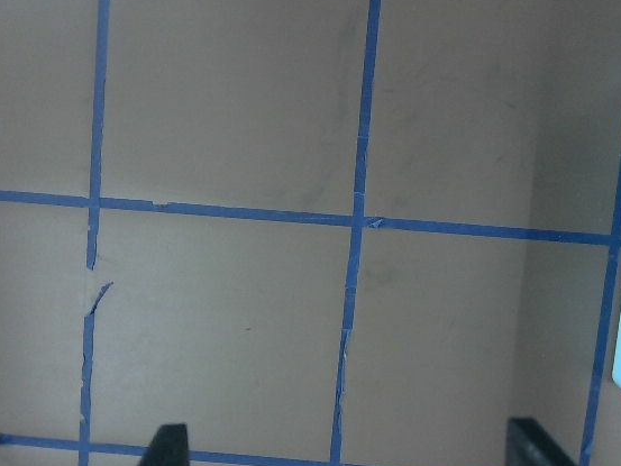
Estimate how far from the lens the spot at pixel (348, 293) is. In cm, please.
49.1 cm
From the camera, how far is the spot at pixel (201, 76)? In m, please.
0.477 m
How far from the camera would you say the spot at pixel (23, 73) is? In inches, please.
18.9 in
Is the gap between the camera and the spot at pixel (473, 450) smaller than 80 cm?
yep
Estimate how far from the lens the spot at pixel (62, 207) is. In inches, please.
19.3 in
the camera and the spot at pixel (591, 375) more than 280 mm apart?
yep
